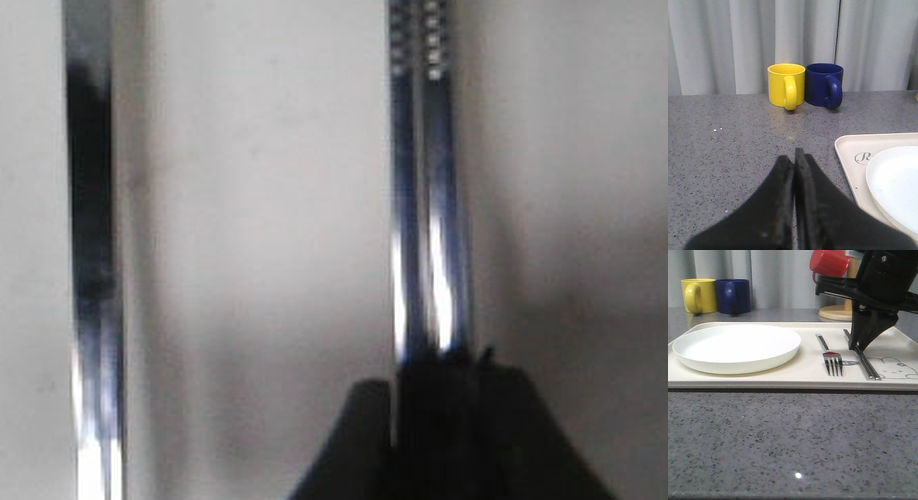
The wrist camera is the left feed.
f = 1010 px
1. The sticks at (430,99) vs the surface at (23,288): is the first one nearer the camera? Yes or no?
Yes.
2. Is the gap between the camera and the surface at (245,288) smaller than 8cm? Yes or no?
No.
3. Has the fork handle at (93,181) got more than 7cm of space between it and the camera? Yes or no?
Yes.
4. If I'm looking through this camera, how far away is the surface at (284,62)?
Roughly 13.7cm.
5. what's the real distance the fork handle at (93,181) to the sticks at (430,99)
4.9cm
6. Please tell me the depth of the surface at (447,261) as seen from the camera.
I'd say 13.0cm.
